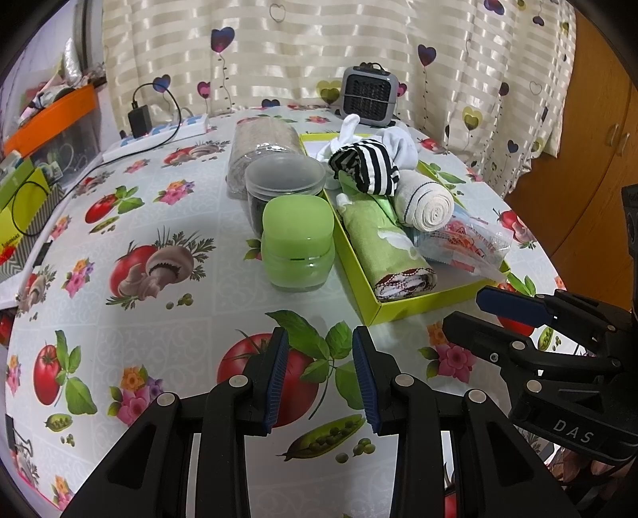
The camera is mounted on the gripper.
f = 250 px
**Question:** Which is nearer to us in this shot, the spot at (150, 277) or the spot at (218, 144)?
**Answer:** The spot at (150, 277).

**Question:** Which is nearer to us in this shot, the spot at (190, 319) or the spot at (355, 97)?
**Answer:** The spot at (190, 319).

**Question:** Which is nearer to us in this shot, the spot at (343, 86) or the spot at (424, 304)?
**Answer:** The spot at (424, 304).

**Question:** What distance is the spot at (220, 181) from the camera at? [centimetres]
**Answer:** 28.5 centimetres.

